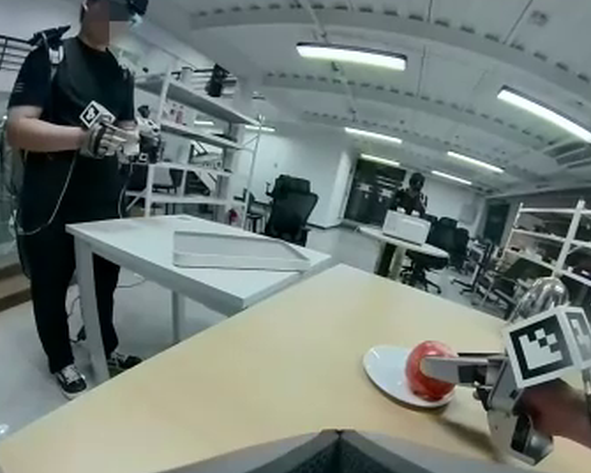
Prompt: Estimate depth: the apple at (x=422, y=383). Measure in m. Number only.
Response: 0.29

Prompt: Looking at this photo, is pixel (x=288, y=219) or the plate at (x=383, y=378) farther from where the picture was taken?
Response: pixel (x=288, y=219)

Prompt: Order pixel (x=397, y=417) and pixel (x=445, y=320) by distance to the camera: which is closest?
Response: pixel (x=397, y=417)

Prompt: How far does pixel (x=97, y=364) lie from the point of view of this shot in m? Number only.
Response: 0.93

Prompt: Of the two, pixel (x=376, y=426) and pixel (x=244, y=66), which is closest to the camera?
Response: pixel (x=376, y=426)

Prompt: How far off is pixel (x=320, y=71) from whoever took this picture in m? Number only.
Response: 3.99

Prompt: How far is pixel (x=445, y=320) away from the apple at (x=422, y=383) in m? Number only.
Response: 0.40

Prompt: What's the straight distance from pixel (x=397, y=417) over to the plate at (x=383, y=378) in m? Number only.
Response: 0.07

